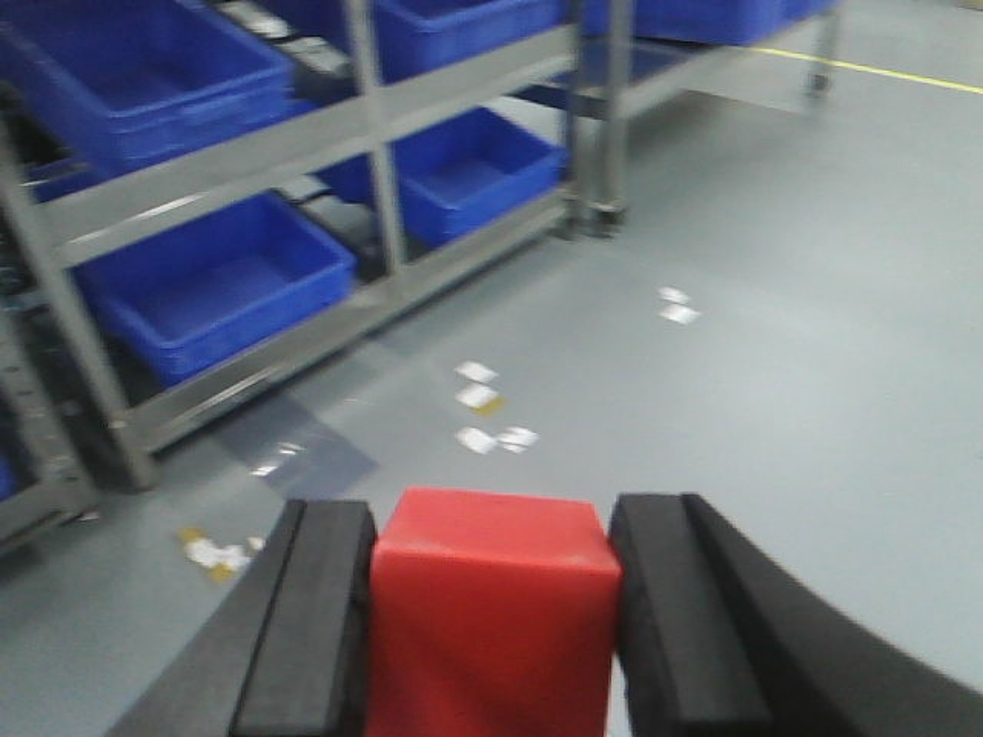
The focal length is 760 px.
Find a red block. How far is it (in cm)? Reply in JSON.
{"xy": [496, 584], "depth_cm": 10.1}
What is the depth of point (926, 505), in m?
1.32
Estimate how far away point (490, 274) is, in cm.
196.6
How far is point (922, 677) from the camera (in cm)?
7.3
